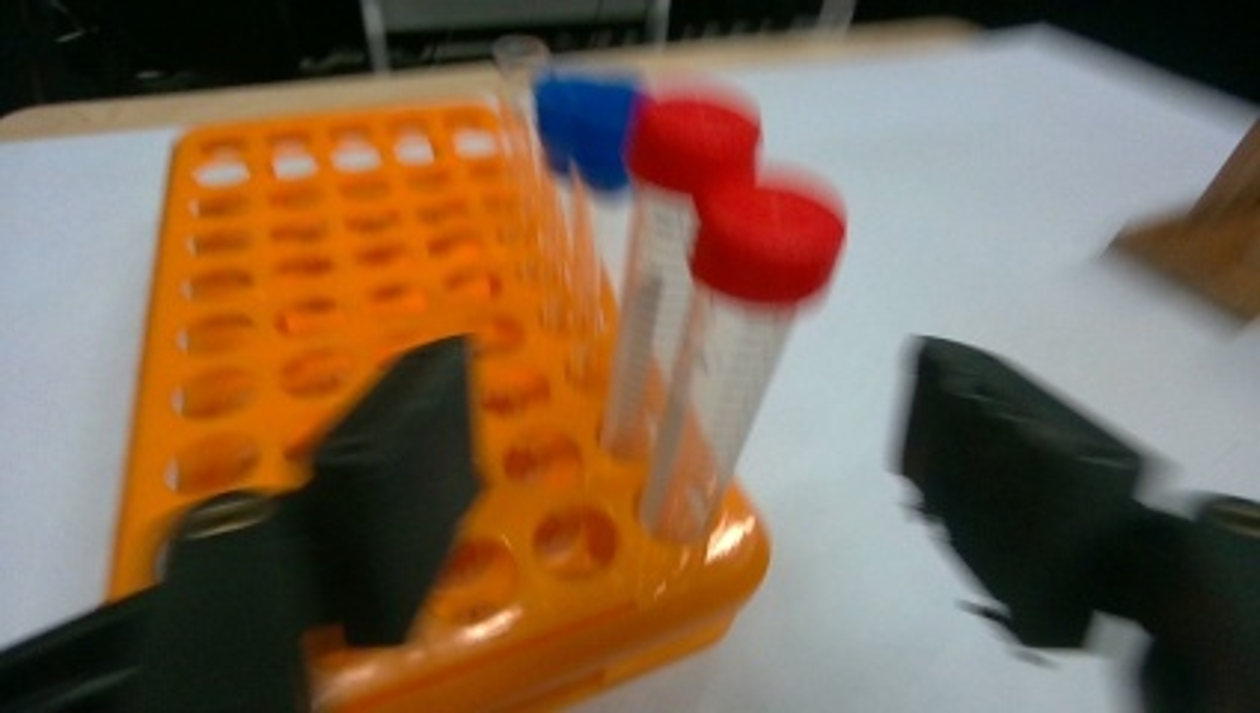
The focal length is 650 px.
**Question:** I want to know how far the orange rack is from the camera.
**Answer:** 21 cm

**Question:** I want to know how far the red cap @ (x=771, y=221) is from the camera.
**Answer:** 8 cm

**Question:** Verify: width of the red cap @ (x=771, y=221) > 5 cm?
**Answer:** no

**Question:** Distance of the orange rack @ (x=355, y=224) relative to the red cap @ (x=771, y=221)?
**Answer:** 17 cm

